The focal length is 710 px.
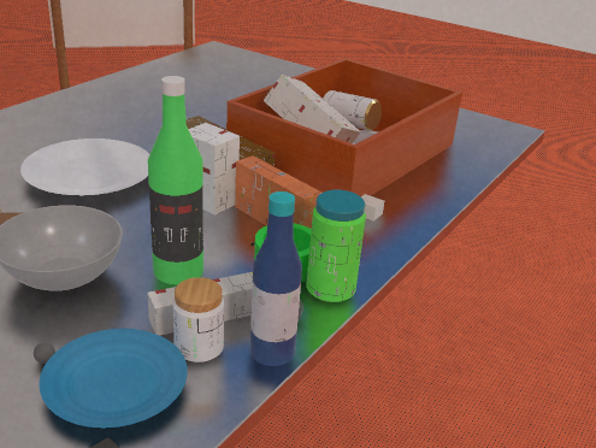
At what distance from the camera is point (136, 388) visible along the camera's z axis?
33.81 inches

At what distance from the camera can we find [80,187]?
1.289 metres

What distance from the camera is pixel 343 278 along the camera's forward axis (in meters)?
1.019

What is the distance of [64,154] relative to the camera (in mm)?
1386

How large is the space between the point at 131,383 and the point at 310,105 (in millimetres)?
676

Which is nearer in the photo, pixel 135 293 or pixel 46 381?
pixel 46 381

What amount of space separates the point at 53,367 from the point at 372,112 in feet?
2.948

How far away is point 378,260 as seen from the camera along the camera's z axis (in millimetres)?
1151

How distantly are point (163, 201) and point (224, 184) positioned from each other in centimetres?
25.3

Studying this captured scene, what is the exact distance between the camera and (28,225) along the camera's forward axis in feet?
3.549

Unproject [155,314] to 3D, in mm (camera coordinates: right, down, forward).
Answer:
(-187, 120, 933)

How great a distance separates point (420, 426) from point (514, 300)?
0.700 m

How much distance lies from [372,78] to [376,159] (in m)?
0.381

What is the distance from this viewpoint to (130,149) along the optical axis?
1.409 meters

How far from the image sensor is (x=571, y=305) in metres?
2.330

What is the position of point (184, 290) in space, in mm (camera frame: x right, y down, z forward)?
(-141, 83, 883)

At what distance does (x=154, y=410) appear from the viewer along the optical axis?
32.04 inches

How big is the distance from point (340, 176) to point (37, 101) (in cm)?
78.4

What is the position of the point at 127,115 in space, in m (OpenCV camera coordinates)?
(-0.383, -0.244, 1.601)
